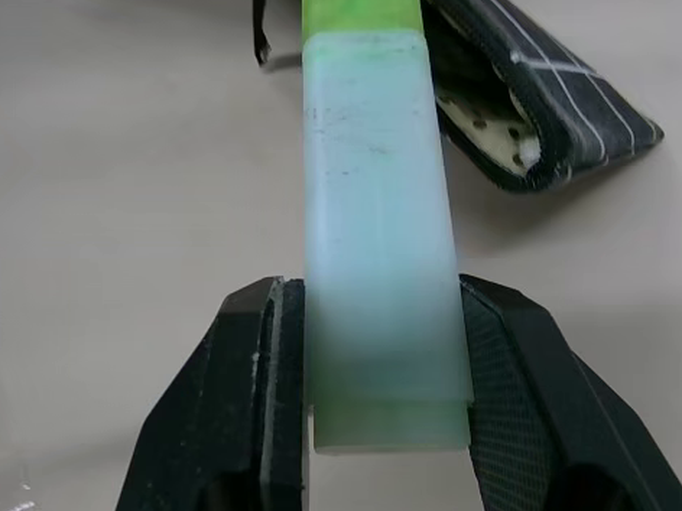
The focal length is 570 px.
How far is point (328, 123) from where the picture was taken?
0.325 ft

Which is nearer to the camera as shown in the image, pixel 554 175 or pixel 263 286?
pixel 263 286

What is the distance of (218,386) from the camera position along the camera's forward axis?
0.214ft

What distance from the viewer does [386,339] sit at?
8.3cm

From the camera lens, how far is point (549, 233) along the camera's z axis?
0.691ft

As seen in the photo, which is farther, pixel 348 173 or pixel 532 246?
pixel 532 246

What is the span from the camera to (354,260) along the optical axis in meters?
0.09

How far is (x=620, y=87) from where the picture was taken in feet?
0.82

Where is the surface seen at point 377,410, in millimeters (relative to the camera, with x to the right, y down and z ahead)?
(5, 21, 80)

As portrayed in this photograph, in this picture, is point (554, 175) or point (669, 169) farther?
point (669, 169)

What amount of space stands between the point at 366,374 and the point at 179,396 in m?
0.03

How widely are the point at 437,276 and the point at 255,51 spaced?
0.583 ft

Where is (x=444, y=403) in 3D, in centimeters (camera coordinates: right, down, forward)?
(1.4, 2.0, 8.0)

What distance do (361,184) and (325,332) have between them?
0.03m

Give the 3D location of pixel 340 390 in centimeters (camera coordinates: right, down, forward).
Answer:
(0.0, 1.9, 8.1)

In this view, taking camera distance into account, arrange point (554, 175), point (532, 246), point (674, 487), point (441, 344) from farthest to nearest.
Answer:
point (532, 246) > point (554, 175) > point (441, 344) > point (674, 487)

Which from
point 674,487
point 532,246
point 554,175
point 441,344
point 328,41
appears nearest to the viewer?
point 674,487

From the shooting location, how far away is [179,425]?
62 mm

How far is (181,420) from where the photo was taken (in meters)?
0.06

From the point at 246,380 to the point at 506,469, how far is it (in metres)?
0.03

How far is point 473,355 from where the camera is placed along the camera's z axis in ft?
0.27

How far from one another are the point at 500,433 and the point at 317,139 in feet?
0.18

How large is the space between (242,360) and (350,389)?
0.02 m
